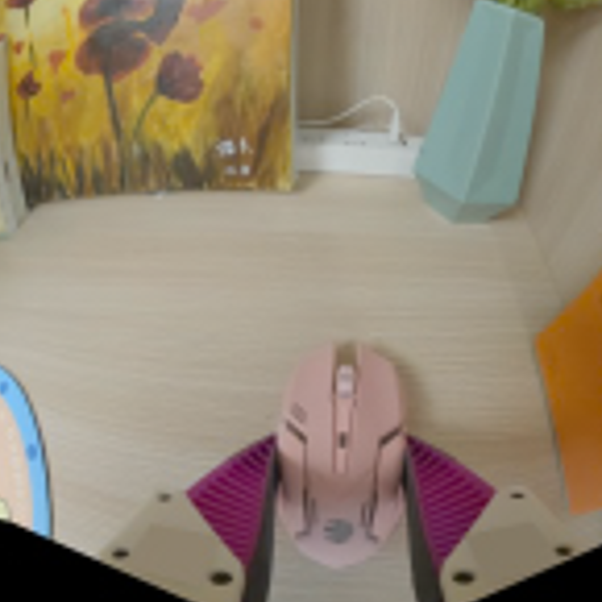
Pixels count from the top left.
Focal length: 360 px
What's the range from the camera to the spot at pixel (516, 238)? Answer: Around 292 mm.
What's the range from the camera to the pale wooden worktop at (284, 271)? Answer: Around 271 mm.
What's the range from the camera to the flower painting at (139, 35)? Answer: Around 219 mm.
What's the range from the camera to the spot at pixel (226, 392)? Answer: Around 215 mm.
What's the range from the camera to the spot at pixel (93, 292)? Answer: Around 265 mm.
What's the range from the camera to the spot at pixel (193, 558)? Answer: Around 69 mm.
